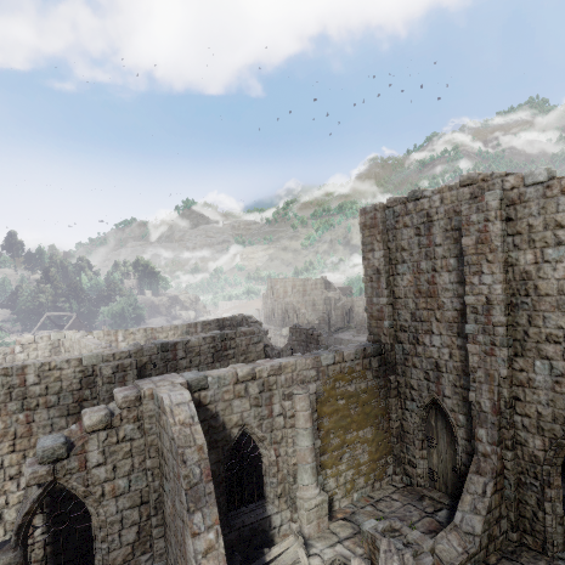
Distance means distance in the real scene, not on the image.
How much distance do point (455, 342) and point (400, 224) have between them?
5144mm

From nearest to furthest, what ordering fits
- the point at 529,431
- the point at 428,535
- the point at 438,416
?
1. the point at 529,431
2. the point at 428,535
3. the point at 438,416

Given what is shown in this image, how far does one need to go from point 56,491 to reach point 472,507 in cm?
1368

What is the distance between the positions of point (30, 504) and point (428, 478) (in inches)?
541

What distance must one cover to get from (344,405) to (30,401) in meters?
11.0

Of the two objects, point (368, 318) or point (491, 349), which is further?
point (368, 318)

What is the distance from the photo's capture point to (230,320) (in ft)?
91.3

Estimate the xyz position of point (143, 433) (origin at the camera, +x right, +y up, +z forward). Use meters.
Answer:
(-3.94, -4.34, 11.16)

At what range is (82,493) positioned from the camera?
1036cm

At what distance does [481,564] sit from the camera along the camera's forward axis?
439 inches

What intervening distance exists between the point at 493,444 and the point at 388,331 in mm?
5731

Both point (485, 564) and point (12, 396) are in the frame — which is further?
point (12, 396)

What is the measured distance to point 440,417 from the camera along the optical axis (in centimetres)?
1487

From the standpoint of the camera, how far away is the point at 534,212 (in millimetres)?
11401

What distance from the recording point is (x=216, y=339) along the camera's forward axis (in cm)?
1682

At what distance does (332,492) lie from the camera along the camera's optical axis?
14573mm

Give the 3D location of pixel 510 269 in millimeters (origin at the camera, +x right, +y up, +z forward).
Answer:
(7259, 395, 12039)

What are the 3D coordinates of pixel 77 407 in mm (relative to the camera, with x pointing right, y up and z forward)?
(-7187, -4438, 13857)

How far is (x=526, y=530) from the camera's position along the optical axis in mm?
11868

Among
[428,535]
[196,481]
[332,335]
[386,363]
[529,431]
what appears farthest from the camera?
[332,335]

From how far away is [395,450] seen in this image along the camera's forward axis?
1620 cm

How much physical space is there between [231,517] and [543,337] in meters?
11.4

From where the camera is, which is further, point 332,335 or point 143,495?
point 332,335
